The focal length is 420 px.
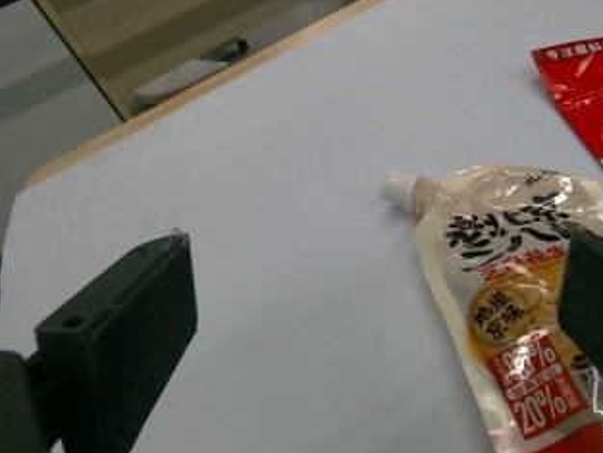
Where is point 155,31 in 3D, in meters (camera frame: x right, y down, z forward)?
(-0.440, -0.588, 1.294)

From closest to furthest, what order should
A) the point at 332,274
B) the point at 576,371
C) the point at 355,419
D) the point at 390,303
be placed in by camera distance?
the point at 576,371 → the point at 355,419 → the point at 390,303 → the point at 332,274

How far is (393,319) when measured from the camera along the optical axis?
187 millimetres

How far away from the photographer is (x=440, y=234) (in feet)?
0.65

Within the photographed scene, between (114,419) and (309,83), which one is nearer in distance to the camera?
(114,419)

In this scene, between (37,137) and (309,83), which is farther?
(37,137)

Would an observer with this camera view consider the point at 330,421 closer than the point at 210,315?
Yes

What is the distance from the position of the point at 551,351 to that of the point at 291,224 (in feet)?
0.50

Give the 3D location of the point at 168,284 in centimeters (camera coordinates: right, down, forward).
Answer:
(-2.6, 1.1, 8.4)

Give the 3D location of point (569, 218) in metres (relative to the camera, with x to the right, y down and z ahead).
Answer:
(0.124, -0.004, 0.184)

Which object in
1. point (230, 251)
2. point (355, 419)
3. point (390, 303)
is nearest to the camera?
point (355, 419)

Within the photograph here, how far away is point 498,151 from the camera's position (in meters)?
0.24

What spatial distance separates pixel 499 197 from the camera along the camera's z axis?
20.6 cm

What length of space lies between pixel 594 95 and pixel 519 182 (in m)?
0.09

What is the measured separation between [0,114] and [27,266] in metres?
1.15

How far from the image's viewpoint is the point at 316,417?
0.17 metres

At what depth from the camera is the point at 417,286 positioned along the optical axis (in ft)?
0.64

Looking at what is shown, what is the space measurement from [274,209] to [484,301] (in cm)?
14.4

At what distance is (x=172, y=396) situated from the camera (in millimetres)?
199

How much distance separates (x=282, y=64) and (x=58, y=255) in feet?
0.85

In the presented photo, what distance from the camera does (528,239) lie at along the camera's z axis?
177 mm

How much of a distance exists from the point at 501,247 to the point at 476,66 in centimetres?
18.1

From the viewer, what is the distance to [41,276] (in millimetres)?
300
